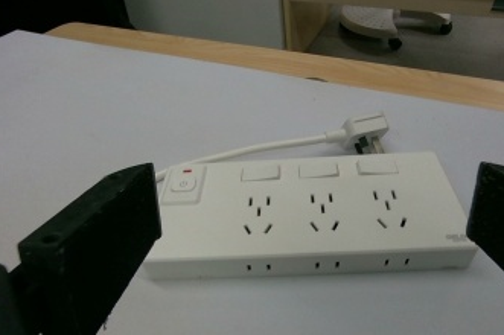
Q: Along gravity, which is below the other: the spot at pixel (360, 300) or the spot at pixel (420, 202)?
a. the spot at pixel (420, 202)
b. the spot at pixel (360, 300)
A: b
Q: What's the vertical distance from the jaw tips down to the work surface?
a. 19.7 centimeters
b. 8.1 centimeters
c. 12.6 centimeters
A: c
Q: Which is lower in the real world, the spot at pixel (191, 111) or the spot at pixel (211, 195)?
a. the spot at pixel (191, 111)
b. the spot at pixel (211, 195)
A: a
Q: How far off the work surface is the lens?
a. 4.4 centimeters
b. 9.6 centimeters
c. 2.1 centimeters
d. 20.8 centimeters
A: d
